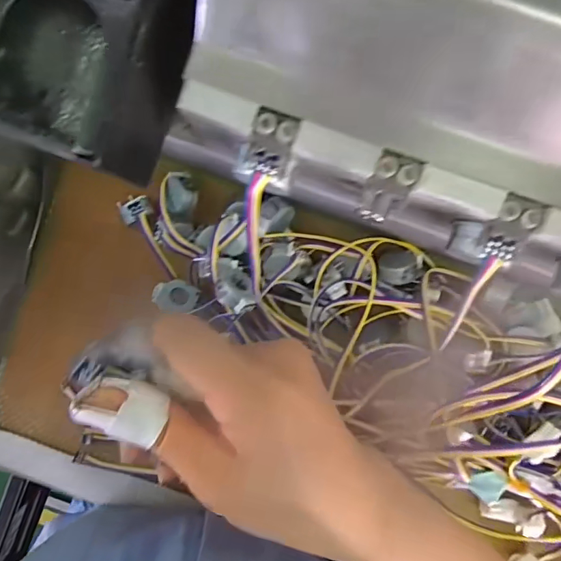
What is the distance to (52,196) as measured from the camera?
0.326 meters

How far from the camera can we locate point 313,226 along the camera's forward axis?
0.329 metres

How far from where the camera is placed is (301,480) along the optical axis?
0.519 feet

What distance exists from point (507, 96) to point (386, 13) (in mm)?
47

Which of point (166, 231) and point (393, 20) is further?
point (166, 231)

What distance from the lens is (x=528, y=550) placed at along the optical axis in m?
0.344

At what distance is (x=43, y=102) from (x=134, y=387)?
0.132 m

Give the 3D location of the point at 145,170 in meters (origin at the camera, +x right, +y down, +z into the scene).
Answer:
(-0.060, -0.049, 0.201)

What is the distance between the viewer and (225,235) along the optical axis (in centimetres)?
29.4

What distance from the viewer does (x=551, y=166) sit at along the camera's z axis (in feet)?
0.532

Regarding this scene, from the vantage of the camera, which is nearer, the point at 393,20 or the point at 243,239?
the point at 393,20

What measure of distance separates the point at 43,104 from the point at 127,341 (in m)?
0.116

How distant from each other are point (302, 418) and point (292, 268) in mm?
145

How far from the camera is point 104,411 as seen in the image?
0.481ft

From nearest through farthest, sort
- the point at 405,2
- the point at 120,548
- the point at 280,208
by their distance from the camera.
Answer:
the point at 405,2 < the point at 120,548 < the point at 280,208

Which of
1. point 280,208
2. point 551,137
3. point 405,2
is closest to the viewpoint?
point 405,2

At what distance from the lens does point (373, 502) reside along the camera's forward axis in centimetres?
18.9

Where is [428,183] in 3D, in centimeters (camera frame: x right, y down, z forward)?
(5.0, -3.3, 16.1)

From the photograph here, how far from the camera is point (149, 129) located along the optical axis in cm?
18.9

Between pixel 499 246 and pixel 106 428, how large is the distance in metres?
0.150

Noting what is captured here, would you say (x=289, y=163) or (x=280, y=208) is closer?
(x=289, y=163)

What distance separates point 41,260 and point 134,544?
0.691ft

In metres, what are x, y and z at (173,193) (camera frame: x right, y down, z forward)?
(-0.073, -0.059, 0.307)
